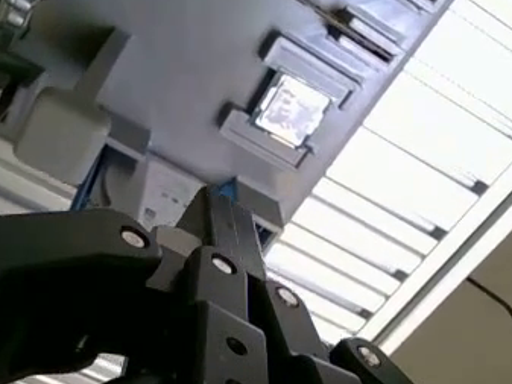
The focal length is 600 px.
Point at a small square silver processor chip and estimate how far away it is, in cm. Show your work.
Position in the image: (293, 108)
Edge pixels: (265, 96), (318, 125)
Size in the image = sqrt((318 - 265)^2 + (125 - 96)^2) = 60 px
Actual size: about 3.5 cm
Depth = focal length * actual size / size in the image = 600 * 3.5 / 60 = 35.0 cm
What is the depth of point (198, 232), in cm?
14.3
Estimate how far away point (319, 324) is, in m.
0.45
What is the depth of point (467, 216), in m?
0.40
